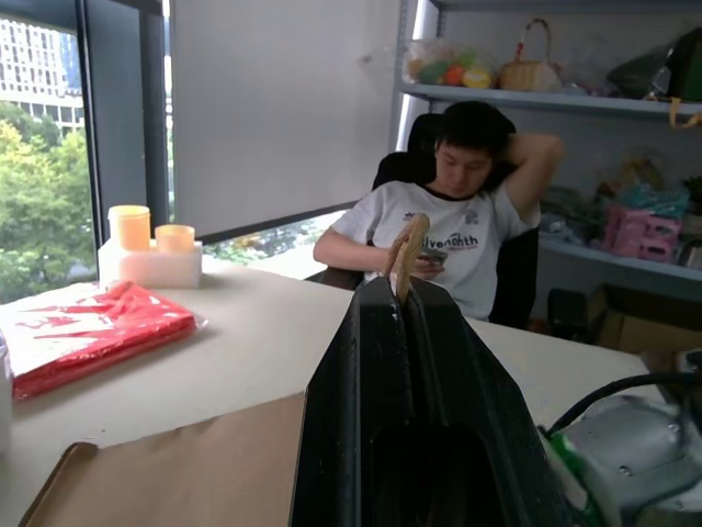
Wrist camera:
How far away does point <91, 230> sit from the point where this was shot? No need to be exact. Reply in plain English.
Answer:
From where the picture was taken, point <91, 230> is about 1040 mm away.
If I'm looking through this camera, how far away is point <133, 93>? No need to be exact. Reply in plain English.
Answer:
Point <133, 93> lies at roughly 929 mm from the camera.
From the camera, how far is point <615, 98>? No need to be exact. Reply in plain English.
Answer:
In camera coordinates, point <615, 98> has a depth of 1263 mm.
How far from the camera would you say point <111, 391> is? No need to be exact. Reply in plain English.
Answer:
The distance from the camera to point <111, 391> comes out to 429 mm.
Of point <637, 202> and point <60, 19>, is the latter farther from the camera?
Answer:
No.
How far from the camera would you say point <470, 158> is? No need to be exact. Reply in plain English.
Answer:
Point <470, 158> sits 990 mm from the camera.
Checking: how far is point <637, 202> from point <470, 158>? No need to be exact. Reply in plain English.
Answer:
The segment joining point <637, 202> and point <470, 158> has a length of 626 mm.
